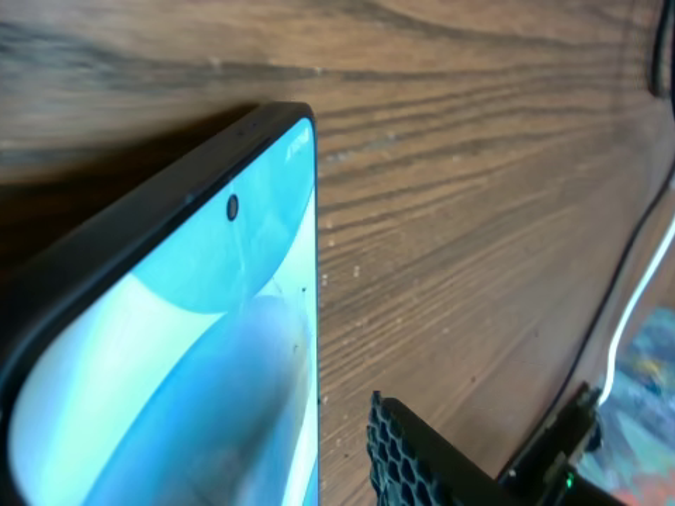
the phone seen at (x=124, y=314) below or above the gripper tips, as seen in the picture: Above.
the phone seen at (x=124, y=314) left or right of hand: Left.
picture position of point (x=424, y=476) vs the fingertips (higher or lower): Lower.
